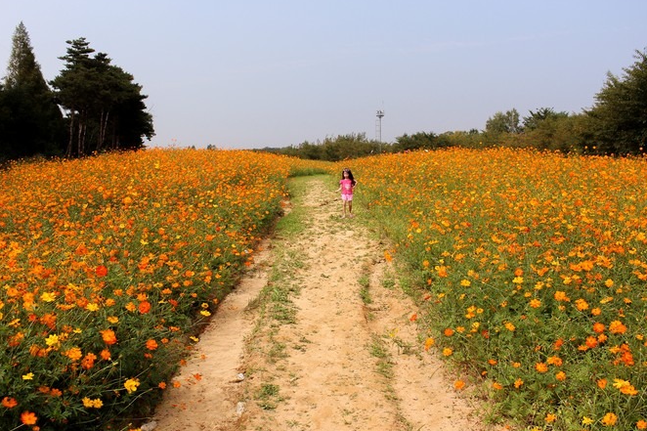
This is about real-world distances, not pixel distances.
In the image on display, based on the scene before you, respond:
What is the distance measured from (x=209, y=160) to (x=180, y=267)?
369 inches

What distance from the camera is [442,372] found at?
4.23 metres

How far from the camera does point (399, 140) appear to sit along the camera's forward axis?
47.0 meters

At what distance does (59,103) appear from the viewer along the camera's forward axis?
25720 millimetres

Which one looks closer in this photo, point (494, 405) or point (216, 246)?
point (494, 405)

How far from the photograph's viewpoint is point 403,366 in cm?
440

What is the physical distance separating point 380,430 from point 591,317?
2.03 m

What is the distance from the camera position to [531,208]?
20.8ft

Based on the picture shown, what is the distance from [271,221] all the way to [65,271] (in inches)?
249

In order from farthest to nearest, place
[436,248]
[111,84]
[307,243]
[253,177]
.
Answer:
[111,84]
[253,177]
[307,243]
[436,248]

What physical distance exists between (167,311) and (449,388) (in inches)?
105

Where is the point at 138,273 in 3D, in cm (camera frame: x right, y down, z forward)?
(-193, 60, 482)

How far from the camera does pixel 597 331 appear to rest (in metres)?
3.41

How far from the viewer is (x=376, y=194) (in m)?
11.5

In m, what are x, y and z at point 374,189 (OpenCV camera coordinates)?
(1.31, -0.67, 11.86)

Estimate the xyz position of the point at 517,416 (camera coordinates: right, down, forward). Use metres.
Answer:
(1.39, 1.45, 3.32)

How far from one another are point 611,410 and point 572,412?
249mm

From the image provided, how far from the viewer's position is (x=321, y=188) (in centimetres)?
1632

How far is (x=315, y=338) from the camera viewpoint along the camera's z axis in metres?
4.90

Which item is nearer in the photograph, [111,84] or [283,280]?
[283,280]

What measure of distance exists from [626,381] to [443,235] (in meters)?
3.34

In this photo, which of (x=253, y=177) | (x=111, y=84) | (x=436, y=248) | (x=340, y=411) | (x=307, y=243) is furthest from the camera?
(x=111, y=84)

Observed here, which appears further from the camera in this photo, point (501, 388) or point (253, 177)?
point (253, 177)
